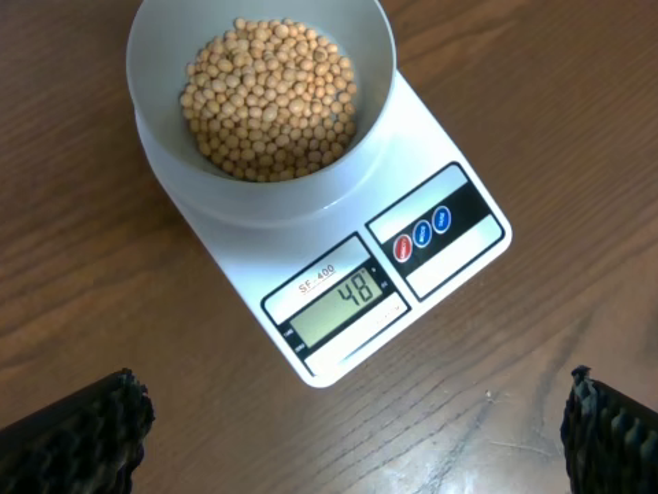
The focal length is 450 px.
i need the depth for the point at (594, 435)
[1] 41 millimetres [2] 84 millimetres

[2]

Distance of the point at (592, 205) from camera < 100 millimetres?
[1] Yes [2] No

[2]

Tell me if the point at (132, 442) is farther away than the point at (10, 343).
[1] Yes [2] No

[2]

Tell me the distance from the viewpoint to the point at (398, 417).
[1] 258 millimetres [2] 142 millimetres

[1]

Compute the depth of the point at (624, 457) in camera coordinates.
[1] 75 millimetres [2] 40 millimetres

[1]

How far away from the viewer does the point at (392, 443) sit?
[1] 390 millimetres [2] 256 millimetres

[2]

